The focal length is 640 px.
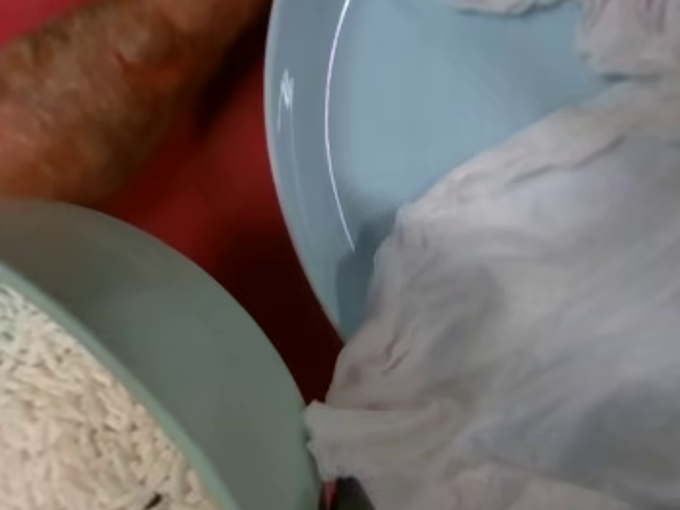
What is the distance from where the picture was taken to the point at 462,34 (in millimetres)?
152

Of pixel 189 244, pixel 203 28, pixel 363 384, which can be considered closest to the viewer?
pixel 363 384

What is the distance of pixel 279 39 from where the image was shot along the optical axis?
0.134 meters

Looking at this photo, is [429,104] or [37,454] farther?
[429,104]

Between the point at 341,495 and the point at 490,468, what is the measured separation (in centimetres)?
4.7

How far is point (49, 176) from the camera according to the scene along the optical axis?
12.6 cm

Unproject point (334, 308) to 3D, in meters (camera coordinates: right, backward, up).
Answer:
(-0.001, -0.134, -0.012)

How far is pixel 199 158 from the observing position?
156 millimetres

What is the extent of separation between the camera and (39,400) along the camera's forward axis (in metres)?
0.119

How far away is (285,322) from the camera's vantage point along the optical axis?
0.152 meters

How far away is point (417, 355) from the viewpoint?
0.118 m

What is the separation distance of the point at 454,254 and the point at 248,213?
0.052 meters

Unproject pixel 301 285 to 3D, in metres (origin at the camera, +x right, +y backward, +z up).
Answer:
(-0.010, -0.153, -0.007)

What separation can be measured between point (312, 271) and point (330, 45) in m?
0.053

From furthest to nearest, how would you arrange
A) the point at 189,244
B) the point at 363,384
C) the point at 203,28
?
the point at 189,244
the point at 203,28
the point at 363,384

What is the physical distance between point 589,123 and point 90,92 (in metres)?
0.103

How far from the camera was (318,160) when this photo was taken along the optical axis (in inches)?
5.69

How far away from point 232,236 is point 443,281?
54 mm

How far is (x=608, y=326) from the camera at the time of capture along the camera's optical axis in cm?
13.0

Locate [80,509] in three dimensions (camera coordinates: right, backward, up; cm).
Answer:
(-5.1, -11.9, -5.0)

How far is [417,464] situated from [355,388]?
17 mm

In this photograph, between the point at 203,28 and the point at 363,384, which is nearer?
the point at 363,384

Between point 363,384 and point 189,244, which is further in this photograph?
point 189,244
